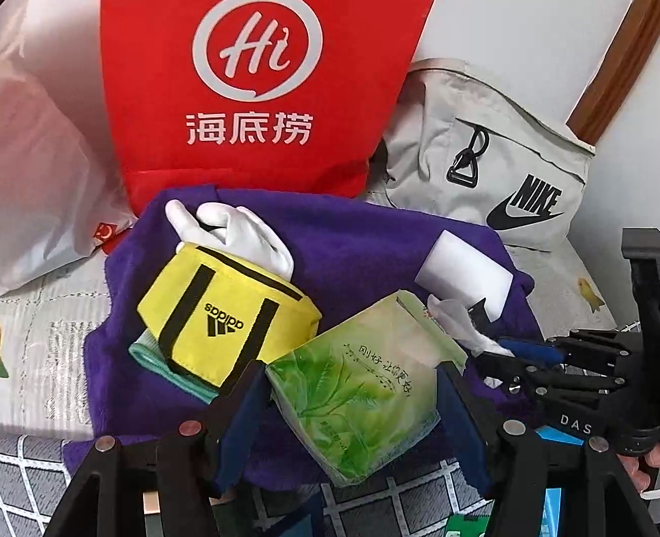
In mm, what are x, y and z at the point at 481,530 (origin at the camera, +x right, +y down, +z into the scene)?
(109, 193, 147)

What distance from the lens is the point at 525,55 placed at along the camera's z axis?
12.49 inches

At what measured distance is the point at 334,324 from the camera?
22.8cm

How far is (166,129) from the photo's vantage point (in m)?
0.194

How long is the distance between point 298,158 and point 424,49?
0.234 meters

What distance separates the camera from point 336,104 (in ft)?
0.694

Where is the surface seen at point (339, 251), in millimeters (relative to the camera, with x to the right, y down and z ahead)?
(8, -15, 271)

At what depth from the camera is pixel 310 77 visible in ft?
0.619

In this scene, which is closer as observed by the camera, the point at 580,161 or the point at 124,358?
the point at 124,358

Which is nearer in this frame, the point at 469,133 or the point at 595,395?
the point at 595,395

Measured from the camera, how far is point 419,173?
11.54 inches

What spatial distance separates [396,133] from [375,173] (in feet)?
0.231

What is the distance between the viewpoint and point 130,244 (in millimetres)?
190

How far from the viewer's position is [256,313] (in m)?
0.182

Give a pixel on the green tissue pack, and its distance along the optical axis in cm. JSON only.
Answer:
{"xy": [356, 390], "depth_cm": 11.0}

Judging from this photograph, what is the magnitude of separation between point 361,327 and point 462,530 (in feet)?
0.592

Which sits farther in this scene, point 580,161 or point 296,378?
point 580,161

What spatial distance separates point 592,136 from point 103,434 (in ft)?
2.609
